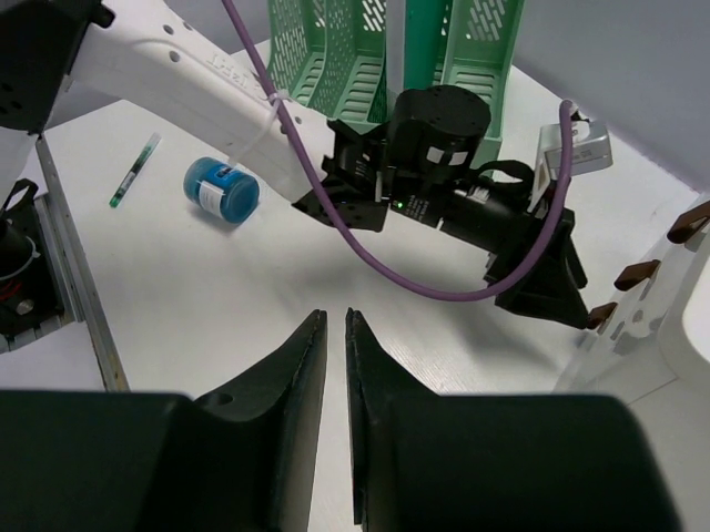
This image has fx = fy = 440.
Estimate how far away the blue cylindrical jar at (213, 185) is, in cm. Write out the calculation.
Real size ≈ 9.3 cm
Endpoints: (186, 172), (255, 206)
Apparent size = √((255 − 186)² + (206 − 172)²) = 77 px
Depth = focal length × real size / apparent size = 440 × 9.3 / 77 = 53.1 cm
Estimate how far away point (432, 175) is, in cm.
34.5
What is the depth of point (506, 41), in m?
0.638
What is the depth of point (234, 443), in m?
0.046
